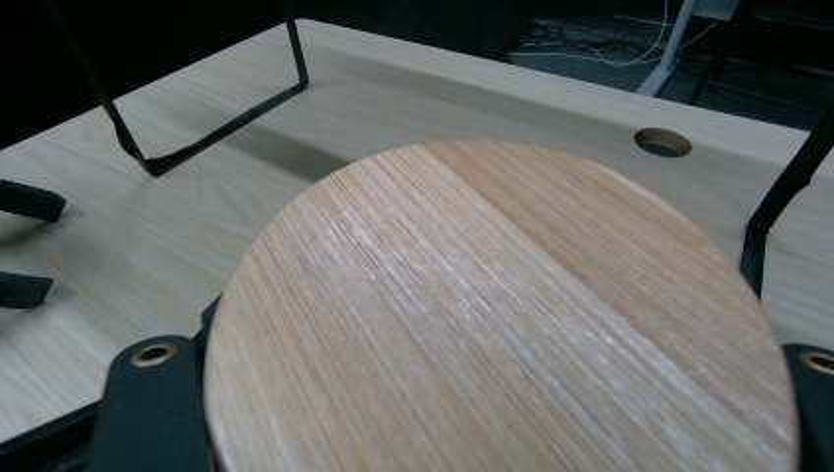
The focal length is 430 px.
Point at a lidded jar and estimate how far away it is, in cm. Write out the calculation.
Position in the image: (502, 315)
Edge pixels: (221, 305), (760, 305)
Span in the image = 760 - 221 = 539 px
Physical span ≈ 8.6 cm
Distance from the camera = focal length * physical span / span in the image = 430 * 8.6 / 539 = 6.9 cm
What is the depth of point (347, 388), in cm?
6.1
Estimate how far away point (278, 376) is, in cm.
6.3
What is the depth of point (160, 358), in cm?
7.2
